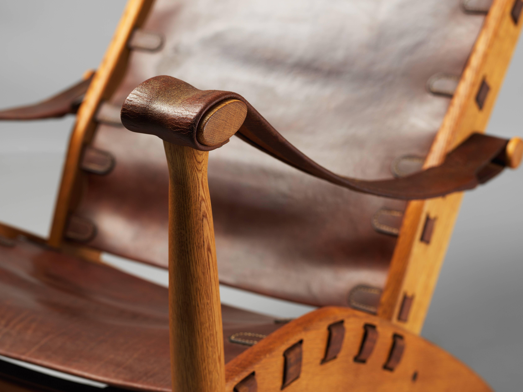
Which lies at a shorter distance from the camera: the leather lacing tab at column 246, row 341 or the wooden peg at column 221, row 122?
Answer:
wooden peg
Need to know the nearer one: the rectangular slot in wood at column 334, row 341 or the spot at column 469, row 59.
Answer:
rectangular slot in wood at column 334, row 341
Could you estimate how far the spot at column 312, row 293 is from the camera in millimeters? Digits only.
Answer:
1373
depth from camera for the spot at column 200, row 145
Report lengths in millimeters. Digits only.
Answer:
774
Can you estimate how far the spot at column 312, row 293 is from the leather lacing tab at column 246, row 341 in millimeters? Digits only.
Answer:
298
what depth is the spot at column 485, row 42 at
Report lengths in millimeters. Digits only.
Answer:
1337
